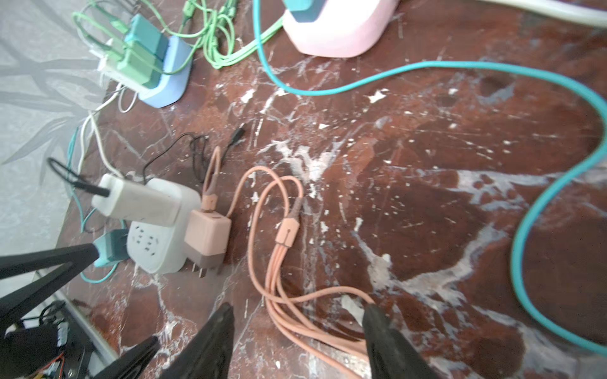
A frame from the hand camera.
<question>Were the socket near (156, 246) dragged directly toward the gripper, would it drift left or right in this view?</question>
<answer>right</answer>
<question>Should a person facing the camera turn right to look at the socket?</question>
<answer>yes</answer>
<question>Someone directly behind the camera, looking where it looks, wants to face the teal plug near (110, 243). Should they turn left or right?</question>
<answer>left</answer>
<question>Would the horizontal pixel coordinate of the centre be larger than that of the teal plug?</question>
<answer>yes</answer>
